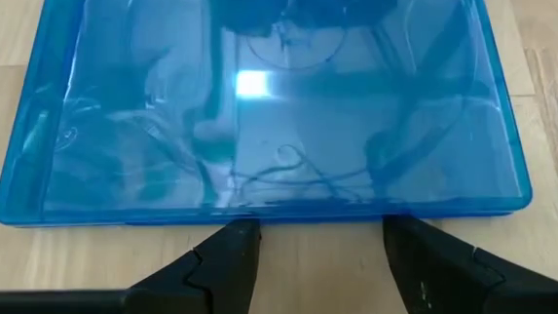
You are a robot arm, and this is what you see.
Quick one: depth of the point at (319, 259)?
10.3 centimeters
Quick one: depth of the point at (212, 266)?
6.7 centimeters
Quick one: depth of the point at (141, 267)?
10.6 centimeters
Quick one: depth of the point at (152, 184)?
11.3 centimeters
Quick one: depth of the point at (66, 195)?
11.3 centimeters
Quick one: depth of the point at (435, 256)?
7.3 centimeters
